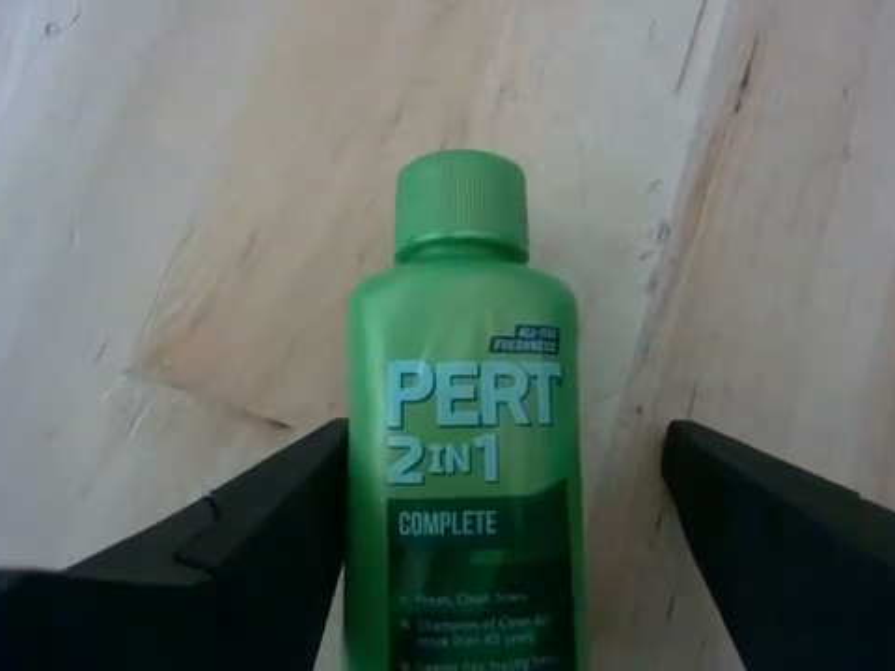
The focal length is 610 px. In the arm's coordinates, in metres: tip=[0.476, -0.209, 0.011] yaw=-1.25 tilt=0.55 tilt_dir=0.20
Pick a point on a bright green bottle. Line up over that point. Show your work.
Bright green bottle: at (465, 597)
Going straight down, the gripper lands at: (515, 446)
Gap right in the image ≈ -0.011 m
Gap up in the image ≈ -0.020 m
Image right, in the arm's axes = (cos(yaw), sin(yaw)) = (cos(-1.25), sin(-1.25)) = (0.315, -0.949)
Image up, in the arm's axes = (-sin(yaw), cos(yaw)) = (0.949, 0.315)
Move = gap right × image right + gap up × image up = -0.011 × (0.315, -0.949) + (-0.020) × (0.949, 0.315) = (-0.022, 0.004) m
New position = tip + move = (0.476, -0.209) + (-0.022, 0.004) = (0.454, -0.205) m
Distance to move = √((-0.022)² + 0.004²) = 0.022 m
Lined up to begin with (within 0.02 m)? 0.022 ≥ 0.02, so no
